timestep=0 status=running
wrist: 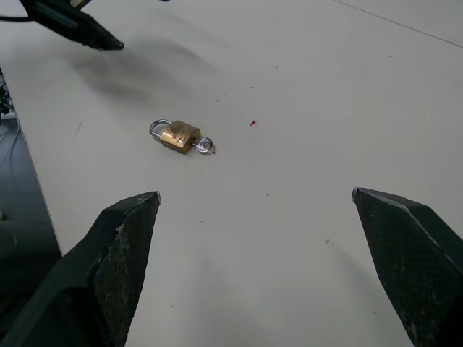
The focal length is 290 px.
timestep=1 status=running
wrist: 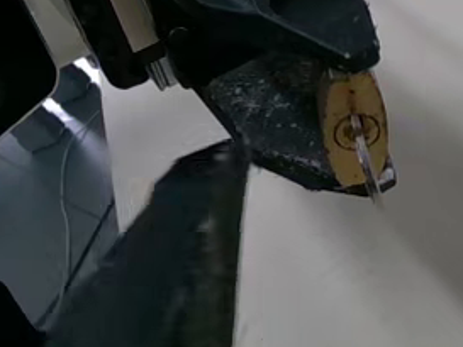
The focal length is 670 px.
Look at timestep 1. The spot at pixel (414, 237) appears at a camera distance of 22.5 cm.
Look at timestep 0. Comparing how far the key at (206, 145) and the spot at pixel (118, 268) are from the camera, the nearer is the spot at pixel (118, 268).
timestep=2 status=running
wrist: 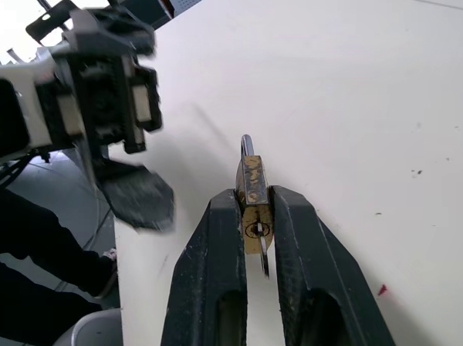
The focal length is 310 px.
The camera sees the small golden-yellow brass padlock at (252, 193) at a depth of 9.3 cm.
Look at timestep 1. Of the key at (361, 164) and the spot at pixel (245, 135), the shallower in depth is the key at (361, 164).
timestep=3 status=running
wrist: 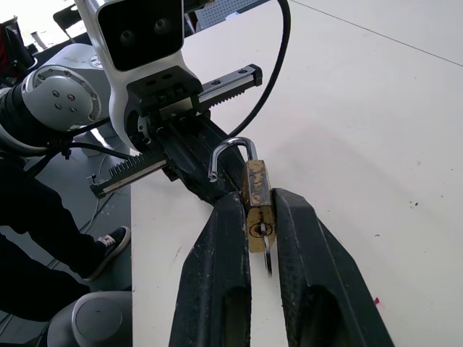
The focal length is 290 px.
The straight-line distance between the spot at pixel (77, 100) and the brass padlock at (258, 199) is 19.9 cm.
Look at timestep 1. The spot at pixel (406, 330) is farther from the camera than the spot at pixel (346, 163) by 9.1 cm.
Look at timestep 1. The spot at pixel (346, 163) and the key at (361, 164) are 0.3 cm apart.
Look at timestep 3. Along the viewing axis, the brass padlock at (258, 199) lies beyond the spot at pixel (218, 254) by 2.7 cm.
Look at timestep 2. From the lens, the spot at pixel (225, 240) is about 6.9 cm away.
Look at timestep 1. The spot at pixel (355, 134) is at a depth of 11.2 cm.
